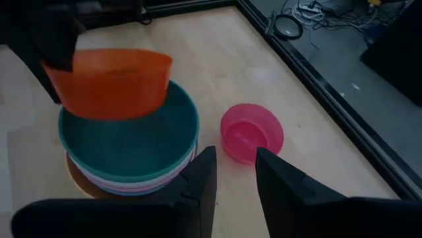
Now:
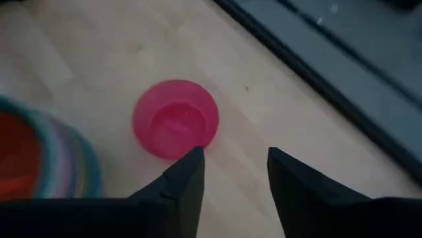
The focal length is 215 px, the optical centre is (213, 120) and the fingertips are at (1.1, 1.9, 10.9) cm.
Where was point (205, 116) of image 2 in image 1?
[267, 136]
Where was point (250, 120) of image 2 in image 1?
[299, 150]
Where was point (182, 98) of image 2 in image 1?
[251, 118]
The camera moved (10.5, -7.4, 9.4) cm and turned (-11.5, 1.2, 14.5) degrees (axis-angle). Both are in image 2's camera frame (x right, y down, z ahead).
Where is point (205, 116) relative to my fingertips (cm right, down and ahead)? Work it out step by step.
Match in image 1: (267, 136)
Lens distortion: small
Corrected for the turn = (267, 136) rotated by (11.5, -1.2, -14.5) degrees = (260, 80)
Shift in x = 260 - 205 = 55 px
Pixels from centre = 260 - 213 = 47 px
Depth = (focal length * move right - pixels from centre * move ahead) / shift = (215 * 10.5 - 47 * 9.4) / 55 = (2257.5 - 441.8) / 55 = 1815.7 / 55 = 33.0 cm
Right of the camera = (x - centre x) * depth / focal length = (205 - 213) * 33.0 / 215 = -1.2 cm
Down from the camera = (y - centre y) * depth / focal length = (116 - 120) * 33.0 / 215 = -0.6 cm
From the fingertips = (right, down, depth) - fingertips = (-1.2, -0.6, 33.0) - (1.1, 1.9, 10.9) = (-2.3, -2.5, 22.1) cm
Would closing now pinch that exact spot? no
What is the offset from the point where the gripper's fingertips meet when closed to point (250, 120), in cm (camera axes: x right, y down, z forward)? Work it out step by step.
Match in image 1: (299, 150)
Lens distortion: small
Corrected for the turn = (299, 150) rotated by (11.5, -1.2, -14.5) degrees = (293, 85)
Shift in x = 293 - 250 = 43 px
Pixels from centre = 293 - 213 = 80 px
Depth = (focal length * move right - pixels from centre * move ahead) / shift = (215 * 10.5 - 80 * 9.4) / 43 = (2257.5 - 752) / 43 = 1505.5 / 43 = 35.0 cm
Right of the camera = (x - centre x) * depth / focal length = (250 - 213) * 35.0 / 215 = 6.0 cm
Down from the camera = (y - centre y) * depth / focal length = (120 - 120) * 35.0 / 215 = 0.0 cm
From the fingertips = (right, down, depth) - fingertips = (6.0, 0.0, 35.0) - (1.1, 1.9, 10.9) = (4.9, -1.9, 24.1) cm
Would closing now pinch that exact spot? no
